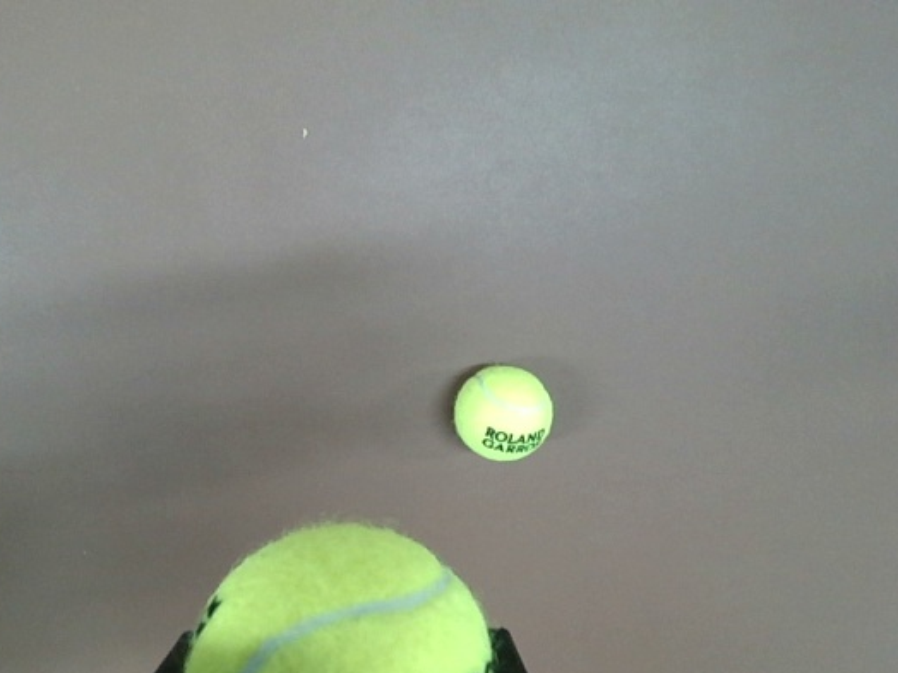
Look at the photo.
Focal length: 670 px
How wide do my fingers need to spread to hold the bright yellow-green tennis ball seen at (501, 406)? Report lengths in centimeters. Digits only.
6.5
